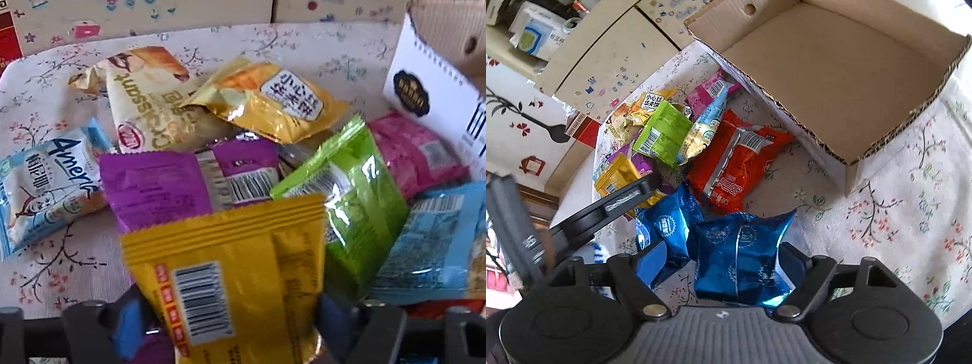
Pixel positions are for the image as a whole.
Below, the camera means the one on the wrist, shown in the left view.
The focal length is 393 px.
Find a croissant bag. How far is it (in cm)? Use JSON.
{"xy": [145, 102], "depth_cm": 21.7}
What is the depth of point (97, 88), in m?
0.251
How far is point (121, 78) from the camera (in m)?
0.226
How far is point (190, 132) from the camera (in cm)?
21.4
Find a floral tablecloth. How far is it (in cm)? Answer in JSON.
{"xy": [40, 260], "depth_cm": 19.1}
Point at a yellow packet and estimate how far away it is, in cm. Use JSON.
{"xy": [235, 276], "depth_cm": 12.1}
